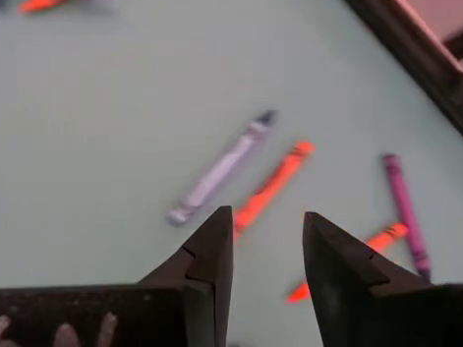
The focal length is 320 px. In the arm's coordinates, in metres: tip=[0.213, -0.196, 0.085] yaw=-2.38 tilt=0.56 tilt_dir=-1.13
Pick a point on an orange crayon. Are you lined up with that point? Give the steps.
Orange crayon: at (272, 186)
Going straight down, the gripper lands at: (227, 226)
Offset right in the image ≈ 0.028 m
Offset up in the image ≈ 0.025 m
Image right, in the arm's axes = (cos(yaw), sin(yaw)) = (cos(-2.38), sin(-2.38)) = (-0.724, -0.690)
Image up, in the arm's axes = (-sin(yaw), cos(yaw)) = (0.690, -0.724)
Move = offset right · image right + offset up · image up = 0.028 · (-0.724, -0.690) + 0.025 · (0.690, -0.724) = (-0.003, -0.037) m
Goal = tip + move = (0.213, -0.196) + (-0.003, -0.037) = (0.210, -0.233) m
Distance to move = √((-0.003)² + (-0.037)²) = 0.037 m
Lined up (within 0.02 m)? 0.037 ≥ 0.02, so no
